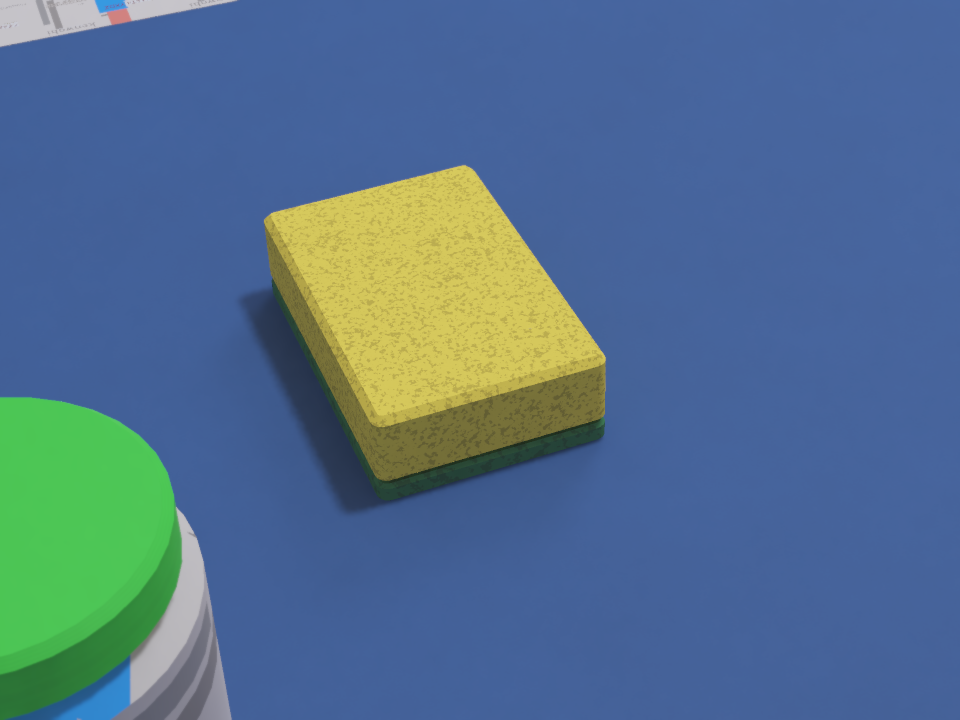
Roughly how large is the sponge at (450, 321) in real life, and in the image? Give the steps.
Actual size ≈ 7.2 cm
Edges: (309, 363), (557, 290)
Size in pixels = sqrt((557 - 309)^2 + (363 - 290)^2) = 259 px
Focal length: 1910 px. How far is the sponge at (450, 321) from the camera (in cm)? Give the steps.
Depth = focal length * actual size / size in pixels = 1910 * 7.2 / 259 = 53.1 cm
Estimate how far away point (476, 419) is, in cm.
48.3
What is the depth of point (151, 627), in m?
0.335
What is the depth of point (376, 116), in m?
0.629
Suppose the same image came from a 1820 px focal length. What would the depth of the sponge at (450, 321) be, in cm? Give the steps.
Depth = focal length * actual size / size in pixels = 1820 * 7.2 / 259 = 50.6 cm
